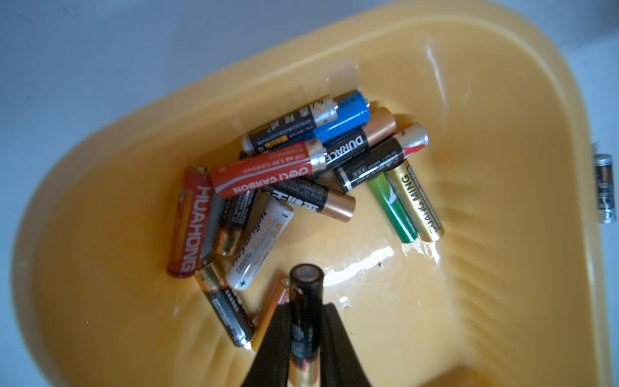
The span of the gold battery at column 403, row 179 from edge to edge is 0.012 meters.
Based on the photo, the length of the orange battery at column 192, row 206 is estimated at 0.048 meters.
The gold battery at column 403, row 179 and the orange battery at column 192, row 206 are 0.100 meters apart.
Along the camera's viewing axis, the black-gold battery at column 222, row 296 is 0.113 meters out.
